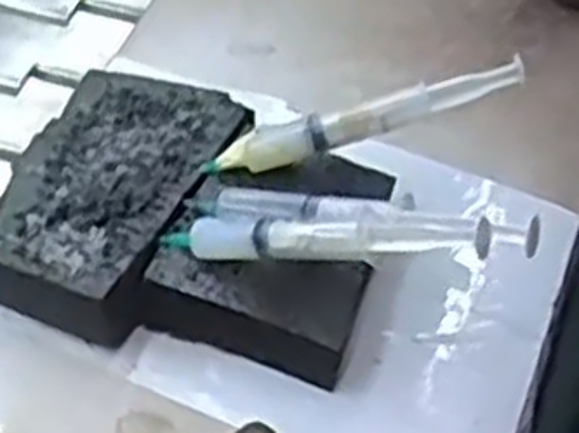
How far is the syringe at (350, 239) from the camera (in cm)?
44.3
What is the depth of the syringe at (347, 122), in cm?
48.1
